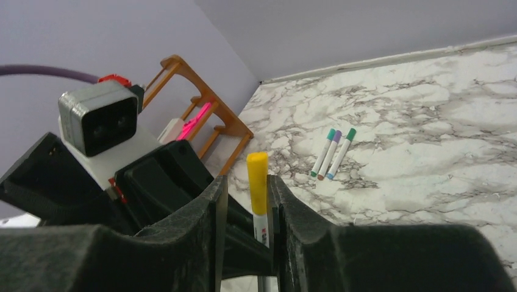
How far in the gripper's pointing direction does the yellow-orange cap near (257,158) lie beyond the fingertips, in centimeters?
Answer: around 0.7 centimeters
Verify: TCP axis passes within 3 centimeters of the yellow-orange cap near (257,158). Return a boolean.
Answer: true
